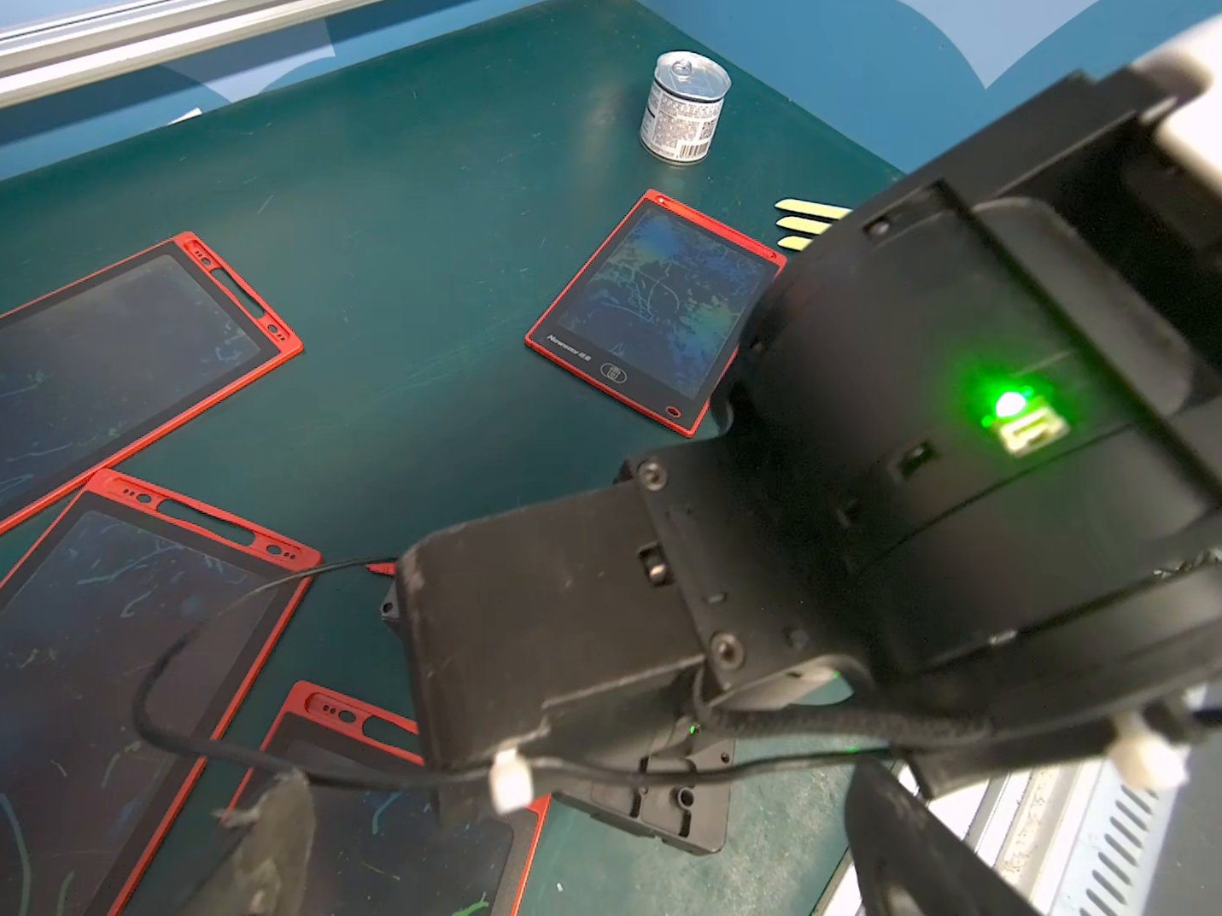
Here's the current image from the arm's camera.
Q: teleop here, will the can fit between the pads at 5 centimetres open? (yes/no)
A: No
